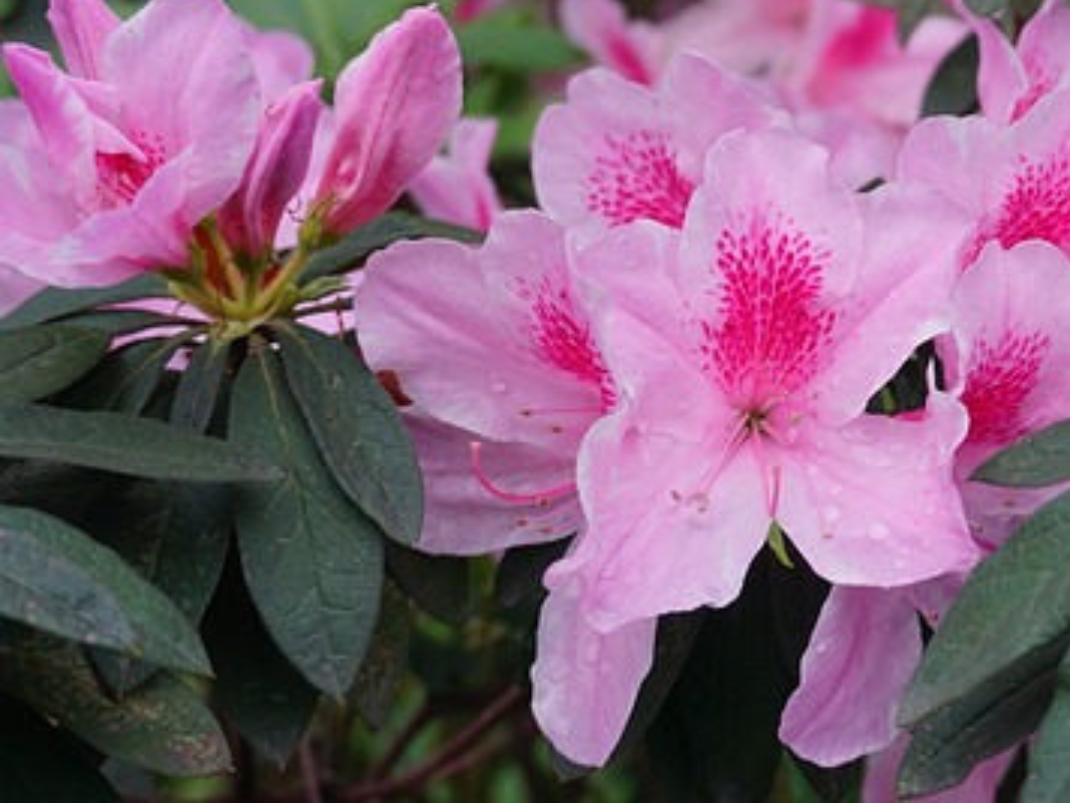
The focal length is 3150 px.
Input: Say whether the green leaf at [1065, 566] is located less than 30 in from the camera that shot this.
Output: Yes.
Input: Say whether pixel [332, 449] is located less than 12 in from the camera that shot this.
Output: No.
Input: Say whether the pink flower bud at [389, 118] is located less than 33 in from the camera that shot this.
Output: Yes.
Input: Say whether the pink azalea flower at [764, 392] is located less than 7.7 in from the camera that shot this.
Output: No.
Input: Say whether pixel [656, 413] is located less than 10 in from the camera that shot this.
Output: No.
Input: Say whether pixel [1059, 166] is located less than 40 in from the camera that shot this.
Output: Yes.
